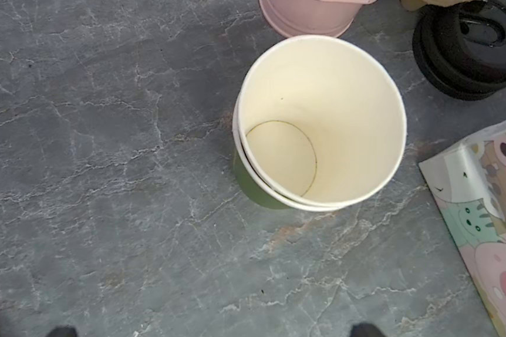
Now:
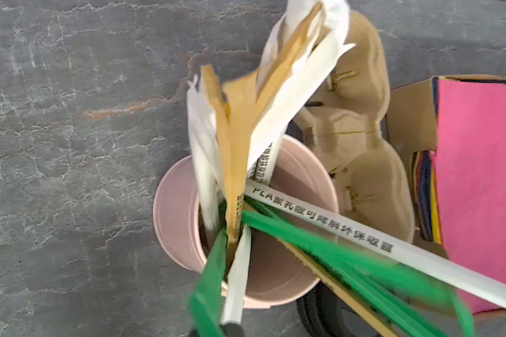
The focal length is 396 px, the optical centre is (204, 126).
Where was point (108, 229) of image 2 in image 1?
[225, 21]
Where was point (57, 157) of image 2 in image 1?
out of view
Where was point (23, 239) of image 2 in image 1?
[160, 34]
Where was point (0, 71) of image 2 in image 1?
out of view
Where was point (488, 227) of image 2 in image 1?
out of view
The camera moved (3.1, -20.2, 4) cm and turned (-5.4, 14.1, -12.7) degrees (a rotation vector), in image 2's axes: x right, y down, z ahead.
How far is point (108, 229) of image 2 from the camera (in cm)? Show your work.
Match in image 1: (225, 21)
Lens distortion: small, but non-square pixels can throw off triangulation
Estimated depth ~ 30.8 cm
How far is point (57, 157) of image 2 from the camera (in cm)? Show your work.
Match in image 1: out of view, so can't triangulate
Estimated depth ~ 30.4 cm
